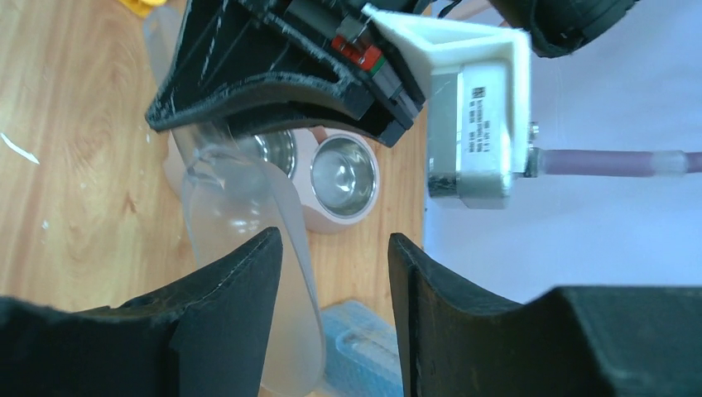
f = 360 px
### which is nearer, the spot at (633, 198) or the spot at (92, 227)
That would be the spot at (92, 227).

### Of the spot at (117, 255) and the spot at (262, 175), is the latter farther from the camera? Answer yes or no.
No.

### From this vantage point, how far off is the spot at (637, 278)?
Somewhere near 46.6 cm.

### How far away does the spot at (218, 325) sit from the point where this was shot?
Its depth is about 7.7 cm.

